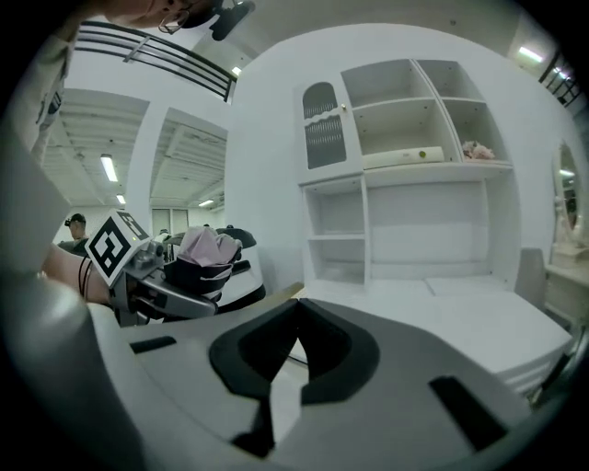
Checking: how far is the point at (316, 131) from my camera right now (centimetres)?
55.0

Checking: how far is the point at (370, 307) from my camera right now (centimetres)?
42.8

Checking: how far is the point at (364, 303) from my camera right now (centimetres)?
46.0

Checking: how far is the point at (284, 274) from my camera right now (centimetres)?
101.7

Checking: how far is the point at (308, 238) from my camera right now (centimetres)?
62.8

